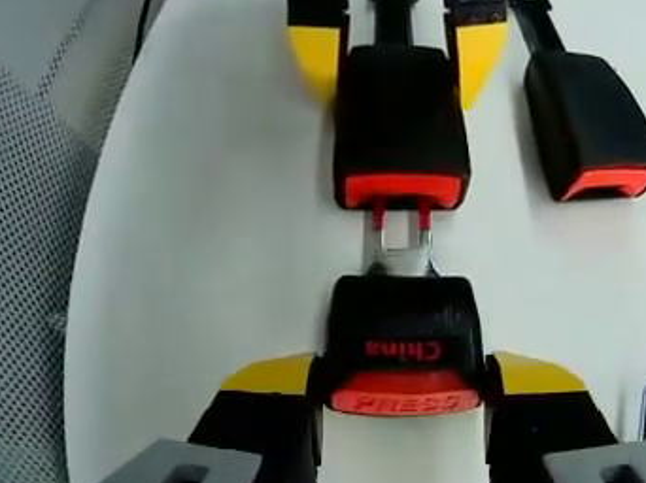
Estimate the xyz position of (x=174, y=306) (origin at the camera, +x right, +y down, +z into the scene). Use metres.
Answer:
(-0.062, 0.028, 0.157)

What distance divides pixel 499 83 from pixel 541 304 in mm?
112

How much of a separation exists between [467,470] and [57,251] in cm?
21.4

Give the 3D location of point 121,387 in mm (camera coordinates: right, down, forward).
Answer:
(-86, 63, 147)

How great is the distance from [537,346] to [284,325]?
0.320ft

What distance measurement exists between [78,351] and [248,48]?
179 mm

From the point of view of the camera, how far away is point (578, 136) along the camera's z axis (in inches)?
5.17

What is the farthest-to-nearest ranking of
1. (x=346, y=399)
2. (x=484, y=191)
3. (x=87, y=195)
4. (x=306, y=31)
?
(x=87, y=195)
(x=484, y=191)
(x=306, y=31)
(x=346, y=399)

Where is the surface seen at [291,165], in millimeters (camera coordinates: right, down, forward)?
(-14, -33, 174)

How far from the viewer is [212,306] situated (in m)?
0.156

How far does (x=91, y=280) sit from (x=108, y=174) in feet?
0.178

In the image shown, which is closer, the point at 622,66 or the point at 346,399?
the point at 346,399

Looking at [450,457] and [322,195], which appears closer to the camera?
[450,457]

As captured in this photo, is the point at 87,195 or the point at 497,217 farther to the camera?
the point at 87,195

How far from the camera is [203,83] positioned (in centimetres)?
19.7

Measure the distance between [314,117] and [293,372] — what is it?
4.82 inches

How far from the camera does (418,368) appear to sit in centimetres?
11.4

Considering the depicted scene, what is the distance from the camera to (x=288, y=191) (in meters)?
0.170

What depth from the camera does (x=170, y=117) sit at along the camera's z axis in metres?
0.191

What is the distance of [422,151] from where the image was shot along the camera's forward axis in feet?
0.445

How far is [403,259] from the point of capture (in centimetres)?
14.8

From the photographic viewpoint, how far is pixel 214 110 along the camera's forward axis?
0.189 m

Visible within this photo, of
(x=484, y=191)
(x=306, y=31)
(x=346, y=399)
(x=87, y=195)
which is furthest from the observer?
(x=87, y=195)
